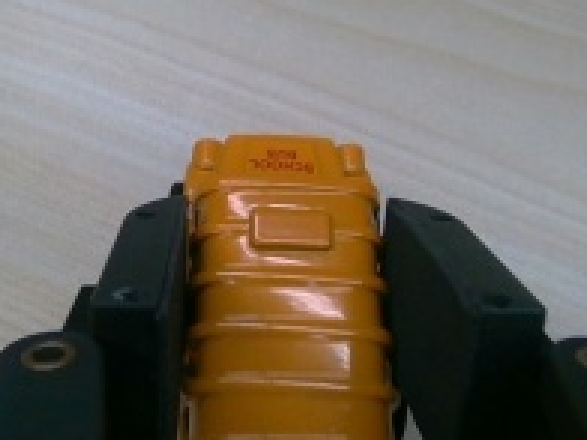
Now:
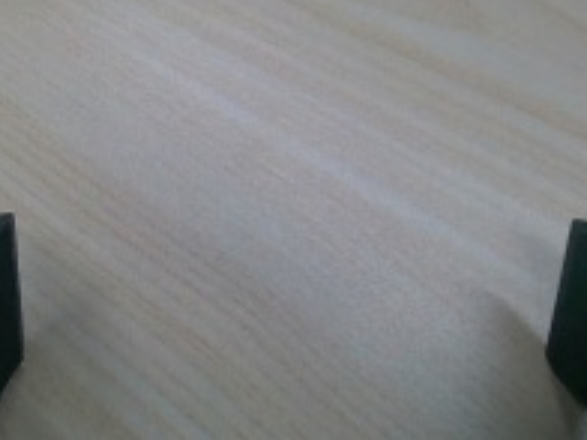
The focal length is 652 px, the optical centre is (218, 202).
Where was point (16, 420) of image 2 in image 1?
out of view
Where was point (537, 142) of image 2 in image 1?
out of view
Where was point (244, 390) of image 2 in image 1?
out of view
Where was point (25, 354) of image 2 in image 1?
out of view
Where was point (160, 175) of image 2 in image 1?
out of view
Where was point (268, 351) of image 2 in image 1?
out of view
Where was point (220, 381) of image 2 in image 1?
out of view
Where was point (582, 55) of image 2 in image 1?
out of view
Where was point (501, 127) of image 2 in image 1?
out of view
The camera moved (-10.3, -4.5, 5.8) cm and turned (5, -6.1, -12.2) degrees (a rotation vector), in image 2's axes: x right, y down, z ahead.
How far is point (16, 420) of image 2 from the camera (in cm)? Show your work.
In image 1: out of view, so can't triangulate
Depth by eye ~ 9.4 cm
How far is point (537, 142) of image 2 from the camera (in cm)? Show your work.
In image 1: out of view, so can't triangulate
Depth by eye ~ 11.8 cm
